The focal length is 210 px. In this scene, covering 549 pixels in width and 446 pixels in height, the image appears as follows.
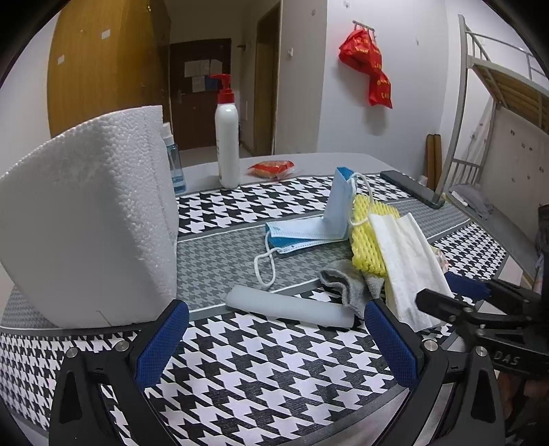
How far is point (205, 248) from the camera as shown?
235mm

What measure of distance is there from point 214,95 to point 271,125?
1436 mm

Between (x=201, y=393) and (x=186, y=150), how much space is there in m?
3.934

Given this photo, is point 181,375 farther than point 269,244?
No

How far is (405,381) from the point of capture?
56 millimetres

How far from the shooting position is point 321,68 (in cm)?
101.5

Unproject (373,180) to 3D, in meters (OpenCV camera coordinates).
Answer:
(0.219, -0.129, 0.425)

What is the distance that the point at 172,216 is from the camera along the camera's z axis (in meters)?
0.229

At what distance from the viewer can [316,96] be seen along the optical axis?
1173 millimetres

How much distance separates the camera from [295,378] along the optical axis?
0.129 meters

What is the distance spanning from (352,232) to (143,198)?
0.181m

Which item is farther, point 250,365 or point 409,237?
point 409,237

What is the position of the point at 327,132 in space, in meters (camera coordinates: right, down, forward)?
(0.355, -0.728, 1.290)

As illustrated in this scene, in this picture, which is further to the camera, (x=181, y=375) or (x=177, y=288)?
(x=177, y=288)

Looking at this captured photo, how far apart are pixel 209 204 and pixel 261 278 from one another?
168mm

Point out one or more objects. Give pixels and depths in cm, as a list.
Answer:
- foam tube (290,306): 16.8 cm

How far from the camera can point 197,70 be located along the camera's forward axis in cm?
249.6

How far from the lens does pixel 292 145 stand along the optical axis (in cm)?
168.9
